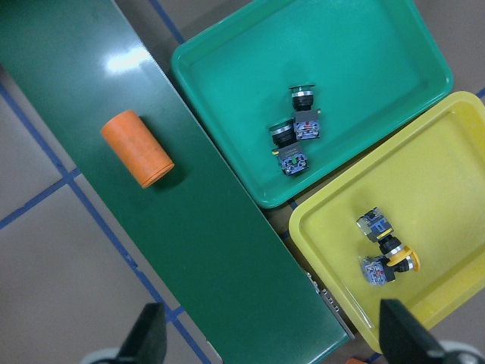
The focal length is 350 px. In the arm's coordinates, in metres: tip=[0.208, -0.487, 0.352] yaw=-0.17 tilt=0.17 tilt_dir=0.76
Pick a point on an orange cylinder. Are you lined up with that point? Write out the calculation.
Orange cylinder: pixel (125, 132)
Spot straight below the gripper: (232, 233)
Gap right in the picture ~ -0.119 m
Gap up in the picture ~ 0.122 m
Picture right, in the arm's axes = (cos(yaw), sin(yaw)) = (cos(-0.17), sin(-0.17)) = (0.986, -0.169)
Picture up, in the arm's axes = (-sin(yaw), cos(yaw)) = (0.169, 0.986)
Move = gap right * picture right + gap up * picture up = -0.119 * (0.986, -0.169) + 0.122 * (0.169, 0.986) = (-0.097, 0.140) m
Goal = tip + move = (0.208, -0.487) + (-0.097, 0.140) = (0.111, -0.347) m
Distance to move = sqrt((-0.097)**2 + 0.140**2) = 0.170 m
Lined up (within 0.02 m)? 0.170 >= 0.02, so no
